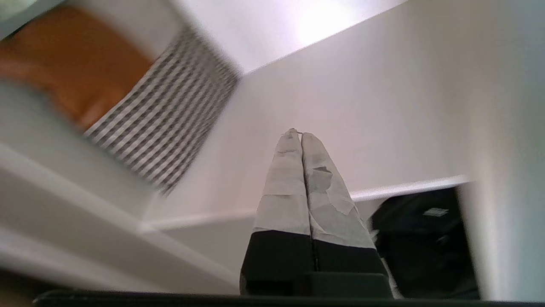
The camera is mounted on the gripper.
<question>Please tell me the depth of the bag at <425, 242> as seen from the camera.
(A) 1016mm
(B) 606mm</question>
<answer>B</answer>
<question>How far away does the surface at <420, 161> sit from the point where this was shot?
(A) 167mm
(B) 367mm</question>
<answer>B</answer>
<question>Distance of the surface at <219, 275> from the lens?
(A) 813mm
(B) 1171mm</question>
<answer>A</answer>
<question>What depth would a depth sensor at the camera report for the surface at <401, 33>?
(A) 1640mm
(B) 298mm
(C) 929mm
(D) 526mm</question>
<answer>D</answer>
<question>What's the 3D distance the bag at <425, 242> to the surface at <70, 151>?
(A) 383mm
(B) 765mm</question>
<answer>B</answer>
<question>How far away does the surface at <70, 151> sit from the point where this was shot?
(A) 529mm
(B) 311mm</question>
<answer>A</answer>
